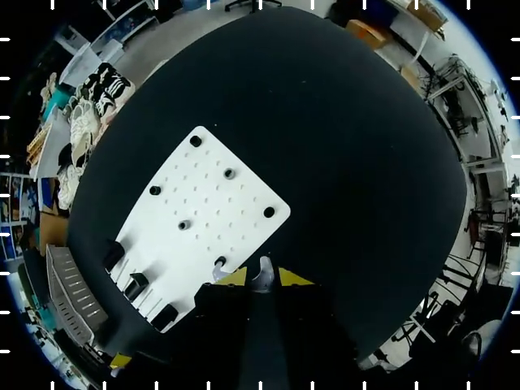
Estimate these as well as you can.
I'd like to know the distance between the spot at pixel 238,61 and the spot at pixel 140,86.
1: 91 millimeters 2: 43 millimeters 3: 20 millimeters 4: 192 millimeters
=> 4
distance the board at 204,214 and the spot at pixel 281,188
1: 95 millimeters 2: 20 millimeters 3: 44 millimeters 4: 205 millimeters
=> 1
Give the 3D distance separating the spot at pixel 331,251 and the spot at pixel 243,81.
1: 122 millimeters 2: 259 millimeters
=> 2
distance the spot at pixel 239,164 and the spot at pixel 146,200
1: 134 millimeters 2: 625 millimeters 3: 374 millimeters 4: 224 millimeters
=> 1
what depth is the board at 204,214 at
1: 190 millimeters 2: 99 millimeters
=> 1
